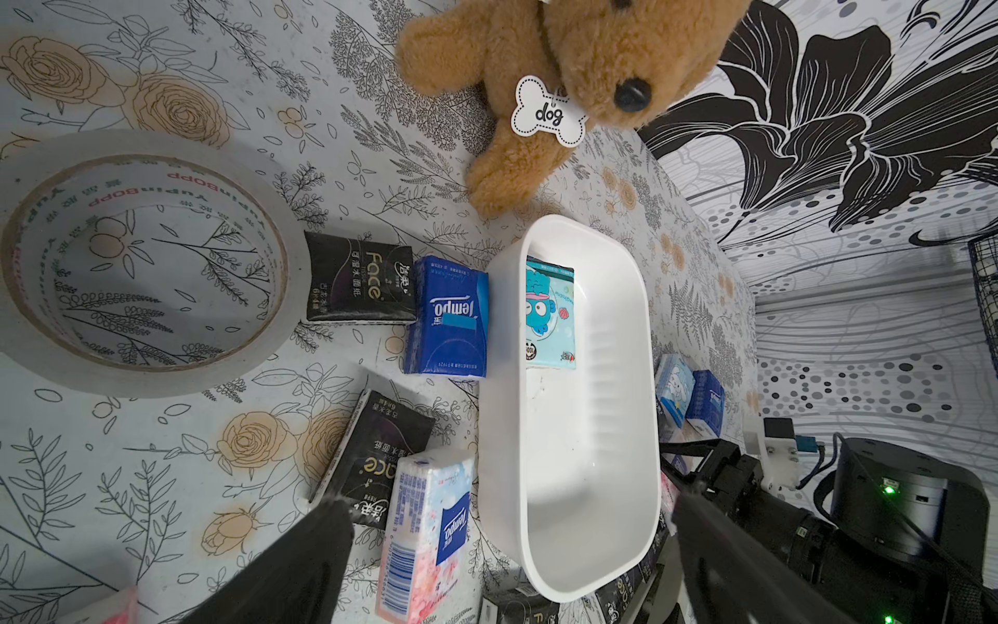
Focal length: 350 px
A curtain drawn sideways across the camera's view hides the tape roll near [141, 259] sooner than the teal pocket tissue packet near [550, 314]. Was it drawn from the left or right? Left
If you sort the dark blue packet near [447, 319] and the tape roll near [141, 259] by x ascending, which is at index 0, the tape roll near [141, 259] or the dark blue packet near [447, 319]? The tape roll
